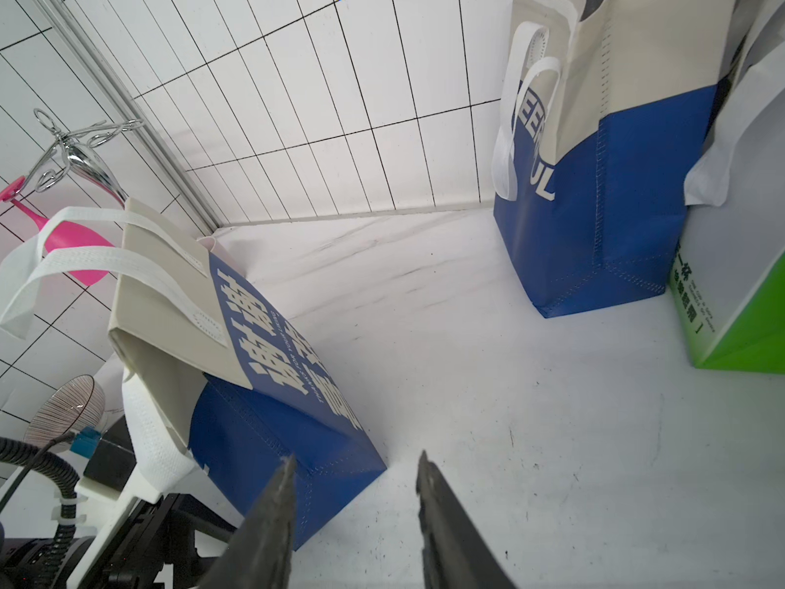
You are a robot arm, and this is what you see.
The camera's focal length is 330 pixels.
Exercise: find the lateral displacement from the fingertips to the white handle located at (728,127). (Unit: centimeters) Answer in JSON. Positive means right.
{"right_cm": 23.3}
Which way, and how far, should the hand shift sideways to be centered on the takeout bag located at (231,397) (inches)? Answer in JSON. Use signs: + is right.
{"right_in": -3.1}
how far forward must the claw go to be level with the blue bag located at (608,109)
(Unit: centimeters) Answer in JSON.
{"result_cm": 19.3}
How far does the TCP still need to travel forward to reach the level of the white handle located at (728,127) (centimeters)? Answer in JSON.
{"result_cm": 16.7}
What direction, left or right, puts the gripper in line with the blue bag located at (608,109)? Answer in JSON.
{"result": "right"}
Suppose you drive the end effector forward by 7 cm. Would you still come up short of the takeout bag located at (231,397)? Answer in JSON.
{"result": true}
